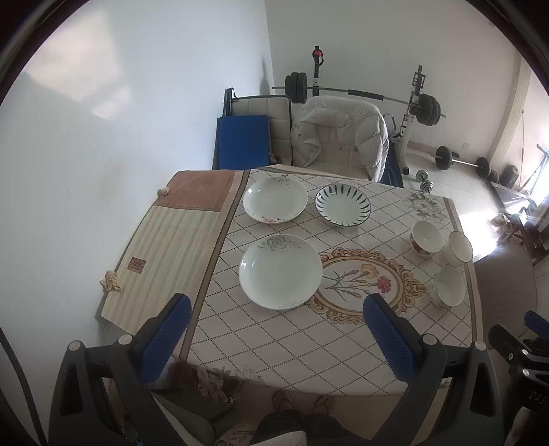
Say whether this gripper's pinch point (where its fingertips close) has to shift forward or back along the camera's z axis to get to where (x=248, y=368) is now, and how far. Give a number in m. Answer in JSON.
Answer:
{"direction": "forward", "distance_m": 0.228}

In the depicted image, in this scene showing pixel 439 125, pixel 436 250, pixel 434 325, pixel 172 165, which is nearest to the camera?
pixel 434 325

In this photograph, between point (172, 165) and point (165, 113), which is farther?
point (172, 165)

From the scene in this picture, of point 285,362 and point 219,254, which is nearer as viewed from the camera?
point 285,362

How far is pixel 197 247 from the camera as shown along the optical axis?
54.6cm

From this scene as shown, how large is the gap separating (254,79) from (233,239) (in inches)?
57.68

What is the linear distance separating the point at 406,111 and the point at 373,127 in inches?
47.92

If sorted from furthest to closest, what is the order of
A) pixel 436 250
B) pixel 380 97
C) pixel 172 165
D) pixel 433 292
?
pixel 380 97, pixel 172 165, pixel 436 250, pixel 433 292

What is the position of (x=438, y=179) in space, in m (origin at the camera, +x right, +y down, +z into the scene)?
(1.736, -0.573, 1.693)

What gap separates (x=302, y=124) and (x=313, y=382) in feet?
3.667

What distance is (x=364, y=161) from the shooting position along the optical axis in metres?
1.074

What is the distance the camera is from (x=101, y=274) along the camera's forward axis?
1.577 ft

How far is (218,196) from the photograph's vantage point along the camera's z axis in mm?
655

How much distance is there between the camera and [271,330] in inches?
16.04

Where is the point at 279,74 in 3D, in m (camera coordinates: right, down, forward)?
(0.040, -1.635, 1.709)

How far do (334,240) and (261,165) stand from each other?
28.26 inches

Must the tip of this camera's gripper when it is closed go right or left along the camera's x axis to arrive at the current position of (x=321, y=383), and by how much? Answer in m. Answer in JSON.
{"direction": "right", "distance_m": 0.090}

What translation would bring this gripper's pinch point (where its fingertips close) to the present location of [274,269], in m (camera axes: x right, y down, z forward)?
(-0.003, 0.050, 0.361)

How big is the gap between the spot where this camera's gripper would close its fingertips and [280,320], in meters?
0.325

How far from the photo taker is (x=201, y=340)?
398 mm

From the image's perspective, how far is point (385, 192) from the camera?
0.616 m

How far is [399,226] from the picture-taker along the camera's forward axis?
1.750 ft

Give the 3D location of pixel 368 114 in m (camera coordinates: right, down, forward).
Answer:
(0.487, -0.624, 0.898)

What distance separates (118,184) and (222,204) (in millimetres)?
361

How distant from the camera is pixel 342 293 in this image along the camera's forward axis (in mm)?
441

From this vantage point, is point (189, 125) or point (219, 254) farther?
point (189, 125)

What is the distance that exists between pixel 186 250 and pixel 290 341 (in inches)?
14.21
